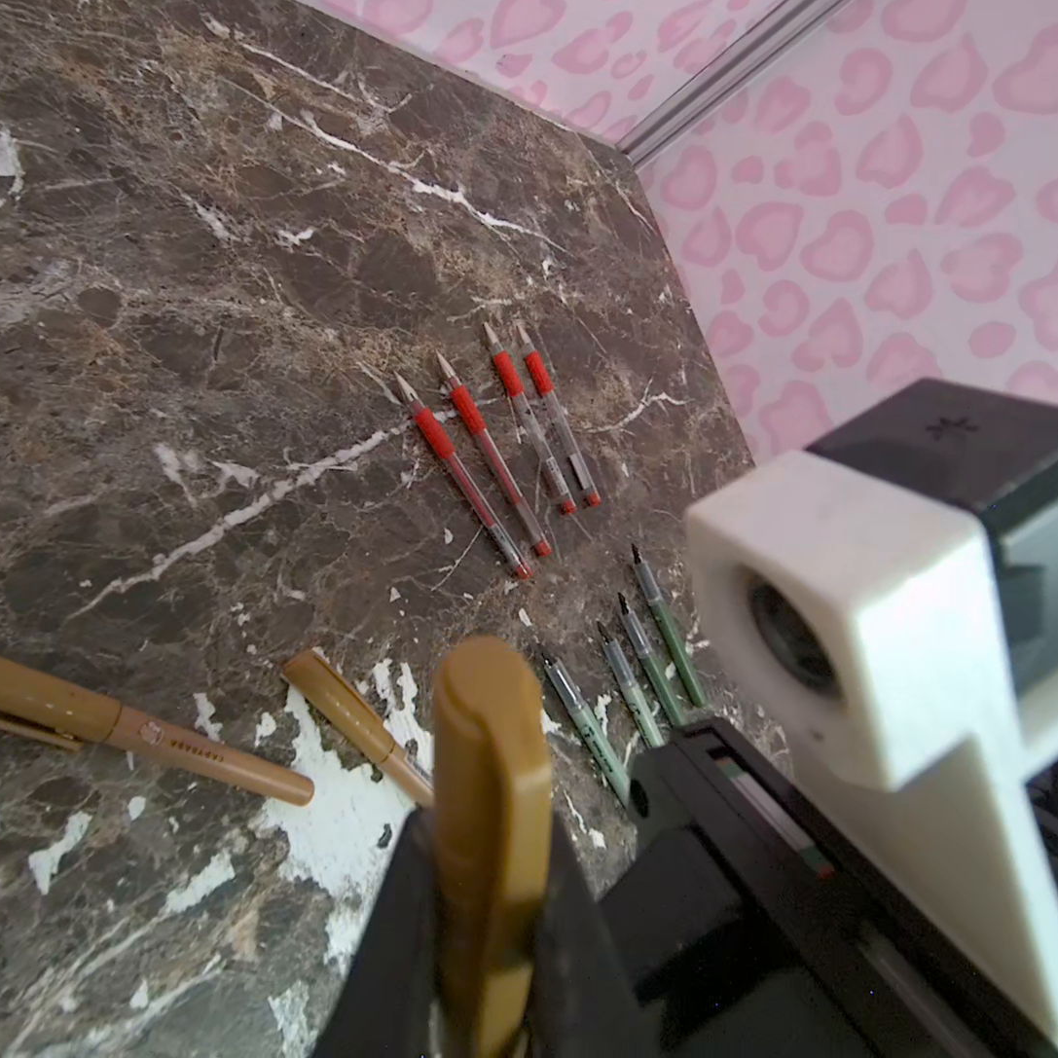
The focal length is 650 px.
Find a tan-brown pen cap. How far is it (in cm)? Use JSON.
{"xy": [488, 699], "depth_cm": 7.2}
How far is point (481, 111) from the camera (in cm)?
56.5
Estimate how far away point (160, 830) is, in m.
0.224
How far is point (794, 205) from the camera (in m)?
0.743
